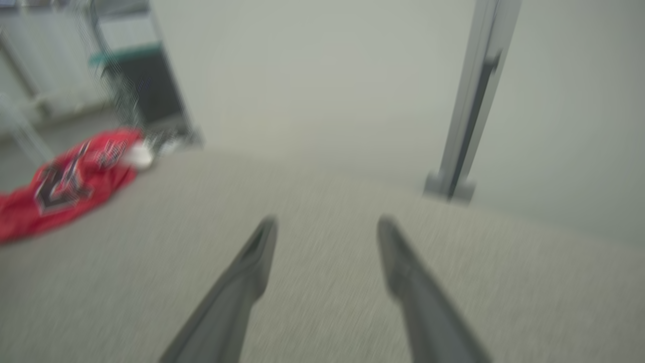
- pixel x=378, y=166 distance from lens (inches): 27.7
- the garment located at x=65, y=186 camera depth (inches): 13.2
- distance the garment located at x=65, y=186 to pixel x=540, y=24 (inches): 30.3
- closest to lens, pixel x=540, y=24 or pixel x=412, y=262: pixel x=412, y=262
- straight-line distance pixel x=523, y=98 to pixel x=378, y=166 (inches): 13.6
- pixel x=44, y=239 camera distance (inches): 12.2
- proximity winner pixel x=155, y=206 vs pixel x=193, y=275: pixel x=193, y=275
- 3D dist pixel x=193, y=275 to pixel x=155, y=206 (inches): 6.4
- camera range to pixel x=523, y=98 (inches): 17.8
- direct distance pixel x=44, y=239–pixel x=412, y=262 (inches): 17.9
